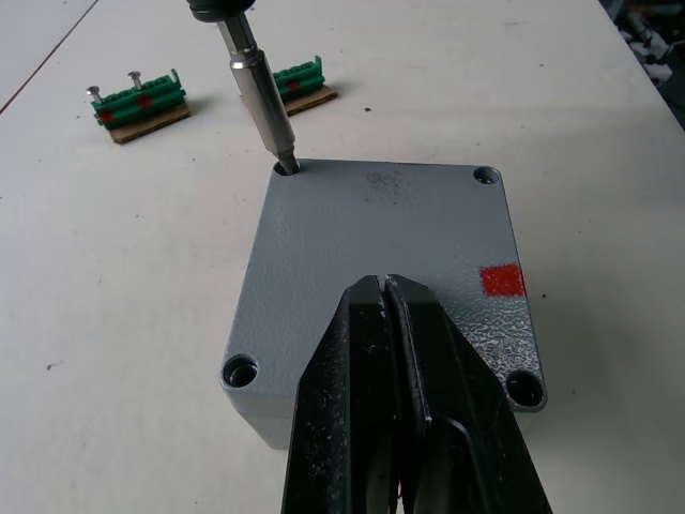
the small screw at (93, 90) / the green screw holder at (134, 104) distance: 20 mm
